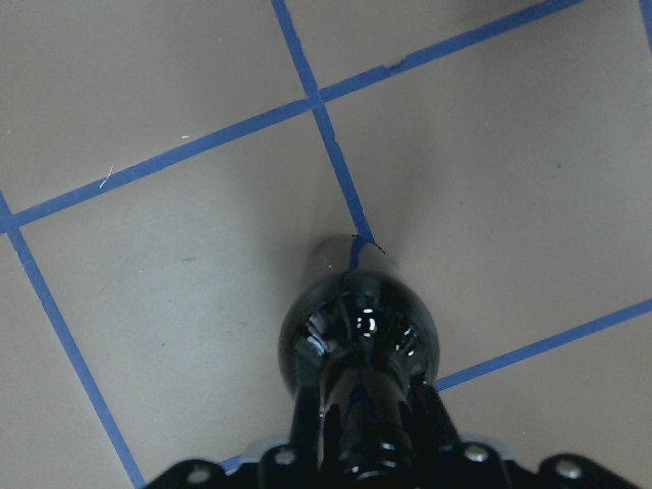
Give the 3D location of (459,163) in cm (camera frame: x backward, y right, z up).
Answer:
(-34.7, 9.5, 5.9)

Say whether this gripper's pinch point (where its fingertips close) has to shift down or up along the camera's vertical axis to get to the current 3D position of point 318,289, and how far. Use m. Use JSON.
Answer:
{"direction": "up", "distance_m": 0.038}

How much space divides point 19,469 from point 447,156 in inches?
16.46

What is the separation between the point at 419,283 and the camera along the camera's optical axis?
36.1 centimetres

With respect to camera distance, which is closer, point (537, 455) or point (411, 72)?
point (411, 72)

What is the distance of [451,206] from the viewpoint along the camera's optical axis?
352mm

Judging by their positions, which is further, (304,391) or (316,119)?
(316,119)

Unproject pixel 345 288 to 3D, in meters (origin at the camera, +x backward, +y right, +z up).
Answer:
(-0.201, 0.007, -0.019)

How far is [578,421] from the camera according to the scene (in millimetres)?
384

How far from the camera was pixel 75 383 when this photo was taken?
36.6 cm

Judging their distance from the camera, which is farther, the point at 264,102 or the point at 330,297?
the point at 264,102

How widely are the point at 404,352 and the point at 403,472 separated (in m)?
0.077

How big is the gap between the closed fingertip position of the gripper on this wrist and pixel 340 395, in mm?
14

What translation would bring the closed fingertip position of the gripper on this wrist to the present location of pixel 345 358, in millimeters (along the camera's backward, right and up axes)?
(-20, -6, 15)

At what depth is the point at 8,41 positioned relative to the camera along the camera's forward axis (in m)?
0.324

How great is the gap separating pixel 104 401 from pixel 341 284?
26.9cm

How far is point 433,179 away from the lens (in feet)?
1.144

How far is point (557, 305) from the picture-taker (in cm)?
36.8

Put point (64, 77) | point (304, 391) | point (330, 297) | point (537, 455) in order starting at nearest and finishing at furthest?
point (304, 391) < point (330, 297) < point (64, 77) < point (537, 455)

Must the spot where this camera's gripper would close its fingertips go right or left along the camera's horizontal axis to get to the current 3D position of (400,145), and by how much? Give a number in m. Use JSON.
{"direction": "right", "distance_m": 0.040}

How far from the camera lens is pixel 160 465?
0.380 metres

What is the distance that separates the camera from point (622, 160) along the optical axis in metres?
0.350

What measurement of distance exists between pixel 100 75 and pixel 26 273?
0.512 ft

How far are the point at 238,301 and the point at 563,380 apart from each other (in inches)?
10.49

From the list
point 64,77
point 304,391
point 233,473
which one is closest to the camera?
point 233,473

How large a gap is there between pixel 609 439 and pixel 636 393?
44 mm

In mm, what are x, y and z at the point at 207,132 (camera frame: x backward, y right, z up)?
(-338, -88, 79)
